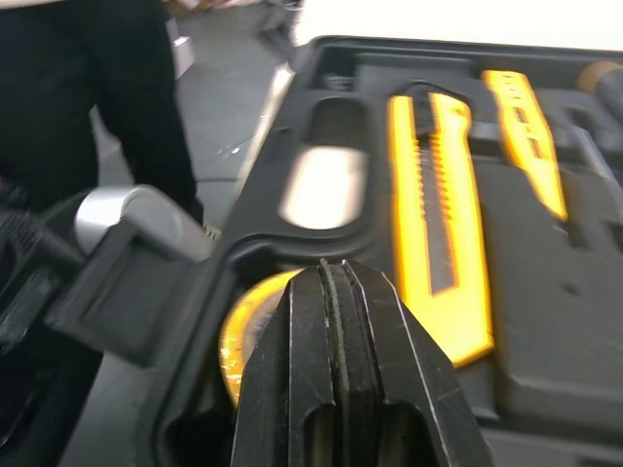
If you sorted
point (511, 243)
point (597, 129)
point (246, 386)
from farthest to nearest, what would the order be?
point (597, 129) > point (511, 243) > point (246, 386)

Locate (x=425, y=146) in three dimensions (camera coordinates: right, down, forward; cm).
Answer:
(5.2, -3.8, 17.7)

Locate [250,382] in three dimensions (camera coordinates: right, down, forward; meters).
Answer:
(-0.009, 0.024, 0.061)

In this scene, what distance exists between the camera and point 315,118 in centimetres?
20.2

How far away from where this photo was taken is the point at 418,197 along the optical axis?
6.09 inches

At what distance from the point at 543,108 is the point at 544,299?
0.130 metres

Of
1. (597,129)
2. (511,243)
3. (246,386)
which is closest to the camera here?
(246,386)

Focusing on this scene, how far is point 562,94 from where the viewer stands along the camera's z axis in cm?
21.6

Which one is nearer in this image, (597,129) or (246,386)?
(246,386)

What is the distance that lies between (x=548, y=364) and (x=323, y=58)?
20.0 centimetres

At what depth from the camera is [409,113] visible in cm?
19.7

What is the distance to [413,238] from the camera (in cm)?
13.9

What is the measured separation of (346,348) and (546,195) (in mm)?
137

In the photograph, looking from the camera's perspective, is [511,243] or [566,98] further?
[566,98]

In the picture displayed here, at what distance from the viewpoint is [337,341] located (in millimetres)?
65

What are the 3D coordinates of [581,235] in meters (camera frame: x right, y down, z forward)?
(0.102, 0.002, 0.146)

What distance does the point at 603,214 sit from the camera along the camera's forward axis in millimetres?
155

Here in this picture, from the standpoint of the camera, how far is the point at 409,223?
0.473 feet

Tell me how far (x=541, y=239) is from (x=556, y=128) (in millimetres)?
84

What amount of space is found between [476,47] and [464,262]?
0.510 feet

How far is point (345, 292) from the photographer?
75 millimetres

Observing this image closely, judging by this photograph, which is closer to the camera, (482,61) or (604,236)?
(604,236)

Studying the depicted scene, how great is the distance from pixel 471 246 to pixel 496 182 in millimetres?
45
